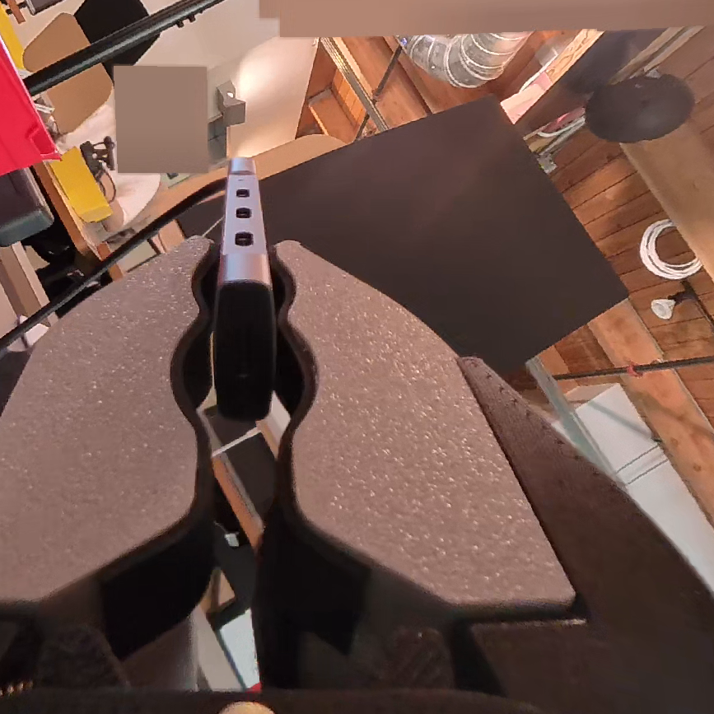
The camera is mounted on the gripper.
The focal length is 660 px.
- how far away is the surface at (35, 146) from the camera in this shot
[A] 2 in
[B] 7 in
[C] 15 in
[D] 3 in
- [C] 15 in
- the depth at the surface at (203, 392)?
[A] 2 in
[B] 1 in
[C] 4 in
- [C] 4 in
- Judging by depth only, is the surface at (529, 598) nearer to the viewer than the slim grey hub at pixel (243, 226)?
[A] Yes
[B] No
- [A] Yes
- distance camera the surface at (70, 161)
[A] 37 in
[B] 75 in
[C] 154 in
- [B] 75 in
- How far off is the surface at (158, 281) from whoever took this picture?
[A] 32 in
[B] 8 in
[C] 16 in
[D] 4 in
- [D] 4 in
